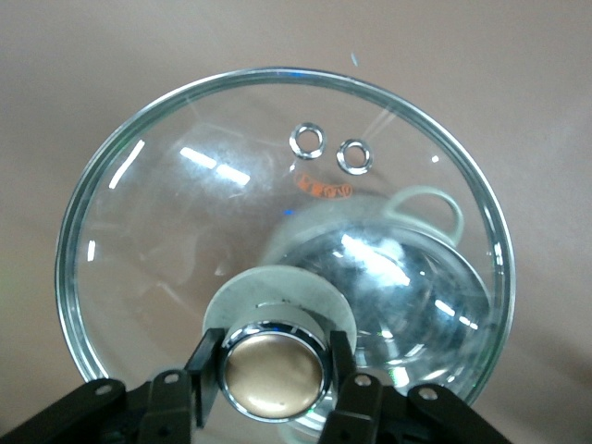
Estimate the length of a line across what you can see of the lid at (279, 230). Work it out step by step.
Real size: about 22.2 cm
Edge pixels: (64, 221), (509, 241)
Size in pixels = sqrt((509 - 64)^2 + (241 - 221)^2) = 445 px
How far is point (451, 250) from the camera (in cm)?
19.4
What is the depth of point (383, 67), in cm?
40.2
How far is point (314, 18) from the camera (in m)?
0.395
